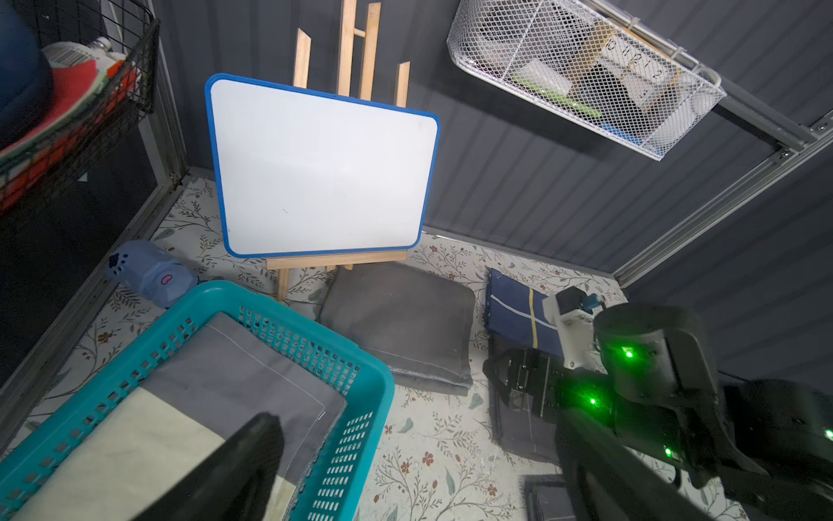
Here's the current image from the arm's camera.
**Find: distance between gripper tips and the grey cloth located at 400,310. [centimetres]**
That's about 39.9 cm.

**Advance the TCP 10 cm along its approach direction: would it remain short of the teal basket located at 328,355?**
yep

**teleop check: sideways distance from claw to the teal basket in centimetres?**
Around 11.3 cm left.

